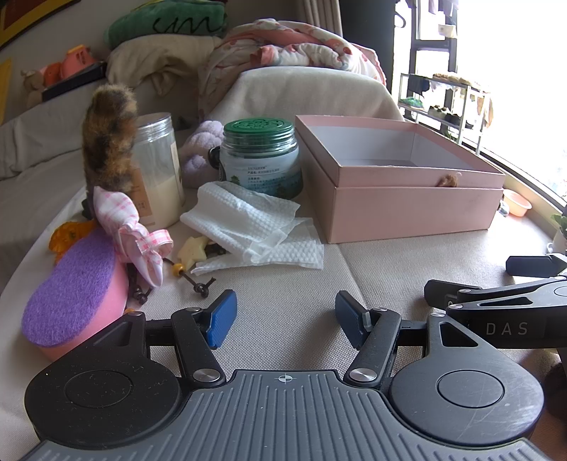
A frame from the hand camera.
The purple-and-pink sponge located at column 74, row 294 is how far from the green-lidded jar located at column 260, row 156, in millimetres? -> around 176 mm
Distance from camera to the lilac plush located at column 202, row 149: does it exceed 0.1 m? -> yes
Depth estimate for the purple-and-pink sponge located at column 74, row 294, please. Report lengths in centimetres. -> around 12 cm
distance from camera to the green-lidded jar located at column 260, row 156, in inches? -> around 9 in
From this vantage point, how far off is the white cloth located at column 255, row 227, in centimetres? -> around 19 cm
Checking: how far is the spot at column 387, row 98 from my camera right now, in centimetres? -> around 38 cm
